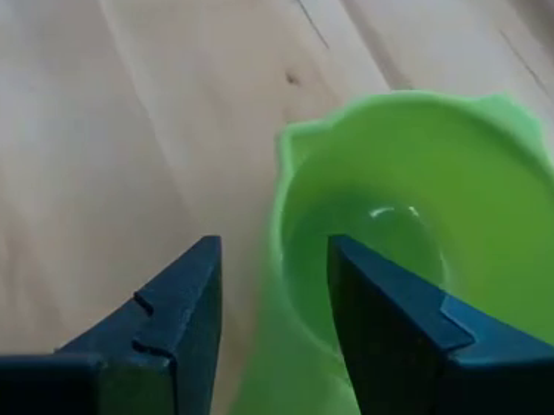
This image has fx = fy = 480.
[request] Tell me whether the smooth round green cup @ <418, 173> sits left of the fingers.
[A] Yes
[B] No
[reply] B
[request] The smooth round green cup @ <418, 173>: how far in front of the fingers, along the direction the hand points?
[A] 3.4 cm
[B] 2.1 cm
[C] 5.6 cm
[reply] A
